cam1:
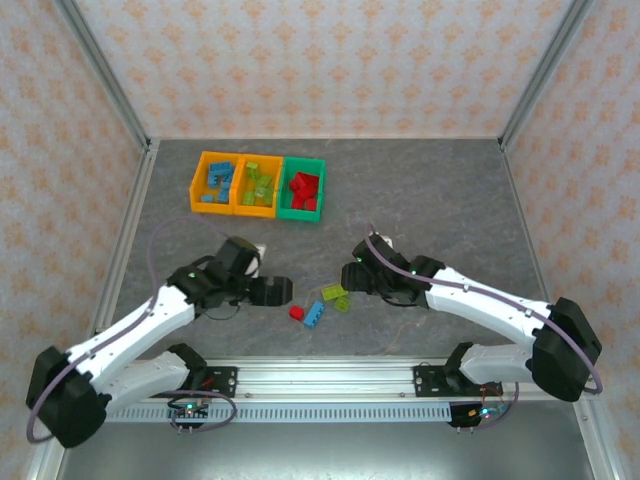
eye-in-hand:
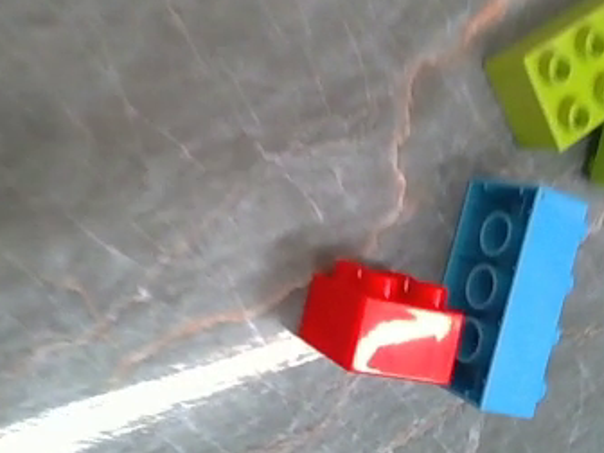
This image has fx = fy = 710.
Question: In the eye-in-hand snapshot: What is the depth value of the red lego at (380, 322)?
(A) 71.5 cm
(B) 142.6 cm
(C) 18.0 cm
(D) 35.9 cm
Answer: (C)

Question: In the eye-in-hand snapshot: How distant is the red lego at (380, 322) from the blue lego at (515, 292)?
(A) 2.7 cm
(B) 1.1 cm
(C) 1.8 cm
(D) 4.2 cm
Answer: (D)

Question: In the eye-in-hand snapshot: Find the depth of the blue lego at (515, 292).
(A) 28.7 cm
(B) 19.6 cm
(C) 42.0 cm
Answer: (B)

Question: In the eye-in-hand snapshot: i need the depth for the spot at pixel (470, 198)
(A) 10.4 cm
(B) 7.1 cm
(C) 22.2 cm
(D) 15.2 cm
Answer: (C)

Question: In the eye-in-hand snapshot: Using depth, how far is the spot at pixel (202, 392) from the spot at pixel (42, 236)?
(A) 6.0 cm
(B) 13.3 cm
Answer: (A)

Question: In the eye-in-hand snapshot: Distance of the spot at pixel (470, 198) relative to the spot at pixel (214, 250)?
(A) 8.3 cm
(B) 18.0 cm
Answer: (A)

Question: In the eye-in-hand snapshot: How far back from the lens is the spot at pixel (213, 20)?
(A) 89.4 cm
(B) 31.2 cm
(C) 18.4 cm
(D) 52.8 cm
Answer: (C)

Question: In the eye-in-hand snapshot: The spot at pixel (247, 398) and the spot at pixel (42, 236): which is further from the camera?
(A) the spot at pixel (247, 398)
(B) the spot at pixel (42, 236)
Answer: (A)

